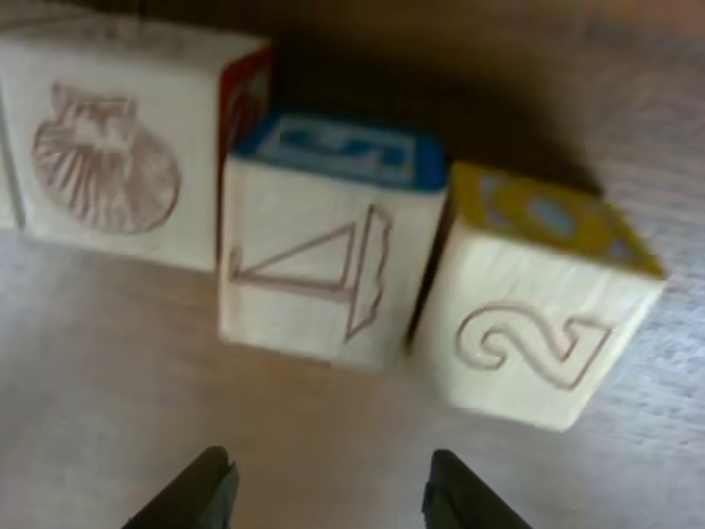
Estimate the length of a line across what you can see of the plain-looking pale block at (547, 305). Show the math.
True size: about 2.9 cm
Opposite edges: (435, 278), (636, 327)
Size in pixels = sqrt((636 - 435)^2 + (327 - 278)^2) = 207 px
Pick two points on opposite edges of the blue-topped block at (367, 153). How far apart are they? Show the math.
True size: about 2.9 cm
Opposite edges: (254, 131), (445, 168)
Size in pixels = sqrt((445 - 254)^2 + (168 - 131)^2) = 195 px
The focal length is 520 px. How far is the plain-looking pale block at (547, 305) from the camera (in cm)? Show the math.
Depth = focal length * true size / size in pixels = 520 * 2.9 / 207 = 7.3 cm
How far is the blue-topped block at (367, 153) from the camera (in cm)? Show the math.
Depth = focal length * true size / size in pixels = 520 * 2.9 / 195 = 7.7 cm
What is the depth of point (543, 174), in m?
0.093
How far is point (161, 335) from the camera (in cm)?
12.5
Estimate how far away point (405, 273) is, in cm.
7.2
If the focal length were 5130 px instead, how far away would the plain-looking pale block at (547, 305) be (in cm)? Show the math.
Depth = focal length * true size / size in pixels = 5130 * 2.9 / 207 = 71.9 cm
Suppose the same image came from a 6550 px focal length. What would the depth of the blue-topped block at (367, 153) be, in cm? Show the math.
Depth = focal length * true size / size in pixels = 6550 * 2.9 / 195 = 97.4 cm
